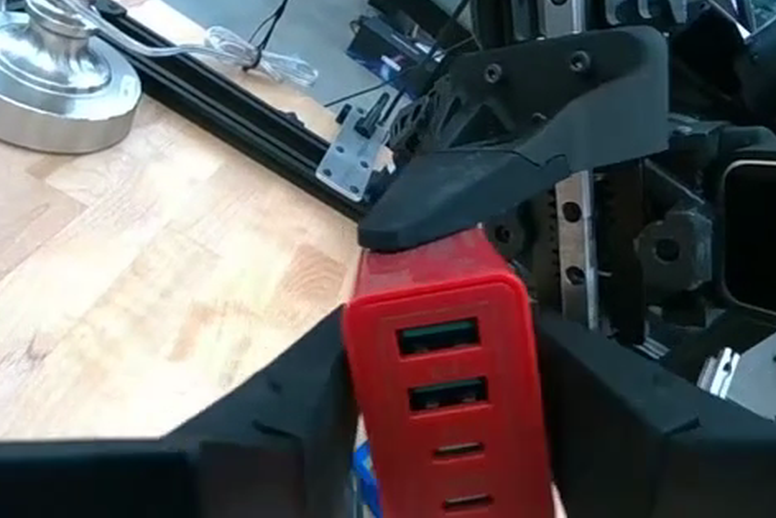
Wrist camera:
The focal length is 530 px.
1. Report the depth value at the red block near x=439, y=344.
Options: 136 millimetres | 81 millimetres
81 millimetres
